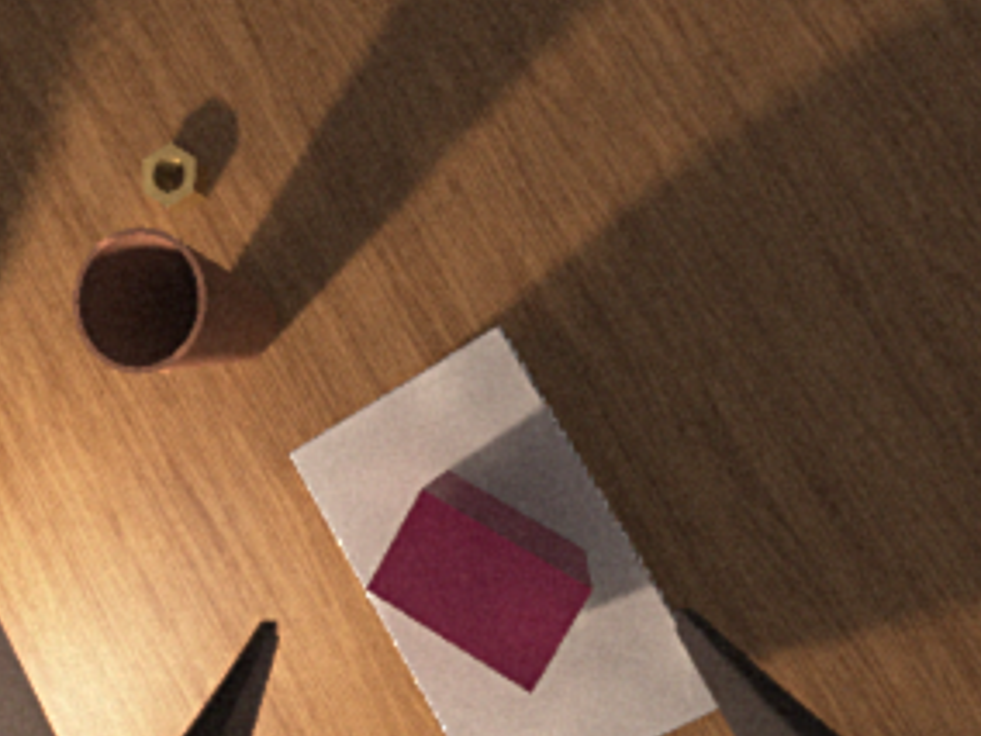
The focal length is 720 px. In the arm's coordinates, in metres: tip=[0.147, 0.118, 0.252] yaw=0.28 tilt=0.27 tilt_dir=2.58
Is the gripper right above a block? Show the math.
Block: pixel (485, 578)
Spot straight below the gripper: (514, 506)
Gap right in the picture ≈ -0.007 m
Gap up in the picture ≈ -0.015 m
Picture right, in the arm's axes = (cos(yaw), sin(yaw)) = (cos(0.28), sin(0.28)) = (0.961, 0.276)
Picture up, in the arm's axes = (-sin(yaw), cos(yaw)) = (-0.276, 0.961)
Move = gap right · picture right + gap up · picture up = -0.007 · (0.961, 0.276) + (-0.015) · (-0.276, 0.961) = (-0.003, -0.016) m
Target = tip + move = (0.147, 0.118) + (-0.003, -0.016) = (0.144, 0.102) m
Distance to move = √((-0.003)² + (-0.016)²) = 0.016 m
Lined up (within 0.02 m)? 0.016 < 0.02, so yes
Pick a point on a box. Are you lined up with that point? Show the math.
Box: pixel (540, 478)
Spot straight below the gripper: (514, 506)
Gap right in the picture ≈ 0.011 m
Gap up in the picture ≈ 0.012 m
Picture right, in the arm's axes = (cos(yaw), sin(yaw)) = (cos(0.28), sin(0.28)) = (0.961, 0.276)
Picture up, in the arm's axes = (-sin(yaw), cos(yaw)) = (-0.276, 0.961)
Move = gap right · picture right + gap up · picture up = 0.011 · (0.961, 0.276) + 0.012 · (-0.276, 0.961) = (0.007, 0.015) m
Target = tip + move = (0.147, 0.118) + (0.007, 0.015) = (0.154, 0.133) m
Distance to move = √(0.007² + 0.015²) = 0.017 m
Lined up (within 0.02 m)? 0.017 < 0.02, so yes
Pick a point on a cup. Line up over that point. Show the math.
Cup: pixel (157, 305)
Spot straight below the gripper: (514, 506)
Gap right in the picture ≈ -0.186 m
Gap up in the picture ≈ 0.098 m
Picture right, in the arm's axes = (cos(yaw), sin(yaw)) = (cos(0.28), sin(0.28)) = (0.961, 0.276)
Picture up, in the arm's axes = (-sin(yaw), cos(yaw)) = (-0.276, 0.961)
Move = gap right · picture right + gap up · picture up = -0.186 · (0.961, 0.276) + 0.098 · (-0.276, 0.961) = (-0.206, 0.043) m
Target = tip + move = (0.147, 0.118) + (-0.206, 0.043) = (-0.059, 0.161) m
Distance to move = √((-0.206)² + 0.043²) = 0.210 m
Lined up to begin with (within 0.02 m)? 0.210 ≥ 0.02, so no
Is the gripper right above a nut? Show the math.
Nut: pixel (164, 174)
Spot straight below the gripper: (514, 506)
Gap right in the picture ≈ -0.206 m
Gap up in the picture ≈ 0.182 m
Picture right, in the arm's axes = (cos(yaw), sin(yaw)) = (cos(0.28), sin(0.28)) = (0.961, 0.276)
Picture up, in the arm's axes = (-sin(yaw), cos(yaw)) = (-0.276, 0.961)
Move = gap right · picture right + gap up · picture up = -0.206 · (0.961, 0.276) + 0.182 · (-0.276, 0.961) = (-0.248, 0.118) m
Target = tip + move = (0.147, 0.118) + (-0.248, 0.118) = (-0.101, 0.236) m
Distance to move = √((-0.248)² + 0.118²) = 0.275 m
Lined up (within 0.02 m)? 0.275 ≥ 0.02, so no
